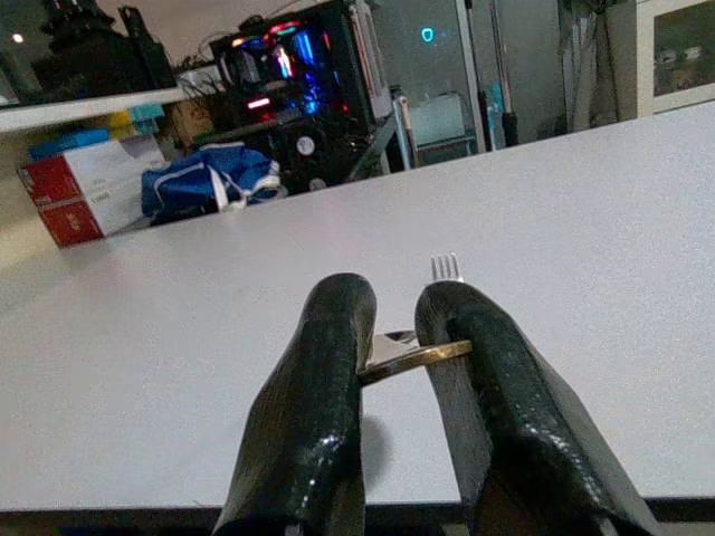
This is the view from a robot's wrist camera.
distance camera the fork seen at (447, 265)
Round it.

roughly 37 cm

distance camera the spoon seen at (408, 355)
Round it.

roughly 7 cm

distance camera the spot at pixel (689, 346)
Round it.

roughly 24 cm

